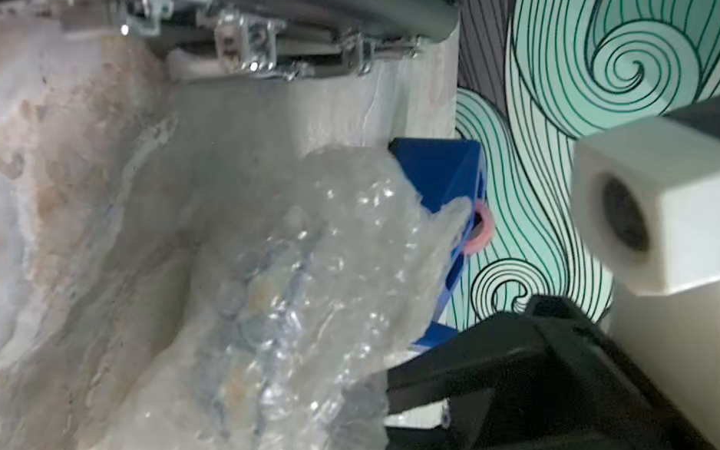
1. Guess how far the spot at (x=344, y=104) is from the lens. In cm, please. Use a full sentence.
The camera sees the spot at (x=344, y=104) at a depth of 32 cm.
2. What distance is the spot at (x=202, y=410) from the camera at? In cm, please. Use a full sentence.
Along the camera's viewing axis, the spot at (x=202, y=410) is 13 cm out.
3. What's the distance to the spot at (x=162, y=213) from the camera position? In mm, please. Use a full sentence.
From the lens, the spot at (x=162, y=213) is about 167 mm away.
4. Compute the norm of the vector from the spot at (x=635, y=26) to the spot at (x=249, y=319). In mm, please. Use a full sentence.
Going straight from the spot at (x=635, y=26) to the spot at (x=249, y=319) covers 692 mm.
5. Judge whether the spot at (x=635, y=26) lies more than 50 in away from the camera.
no
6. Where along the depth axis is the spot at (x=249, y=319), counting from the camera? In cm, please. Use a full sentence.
Seen from the camera, the spot at (x=249, y=319) lies at a depth of 14 cm.
